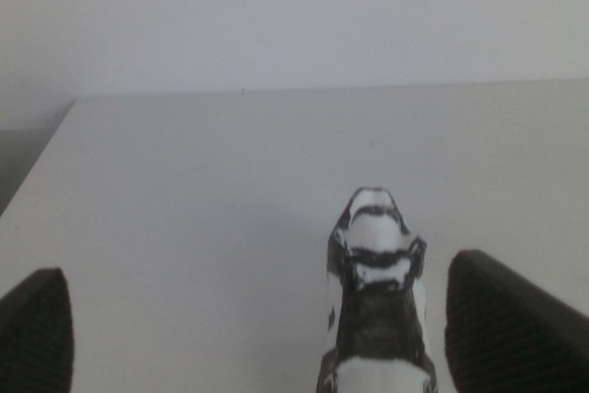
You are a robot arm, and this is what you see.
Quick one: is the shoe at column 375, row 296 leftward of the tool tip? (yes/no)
No.
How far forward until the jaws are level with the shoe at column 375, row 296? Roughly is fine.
The shoe at column 375, row 296 is 14 centimetres ahead.
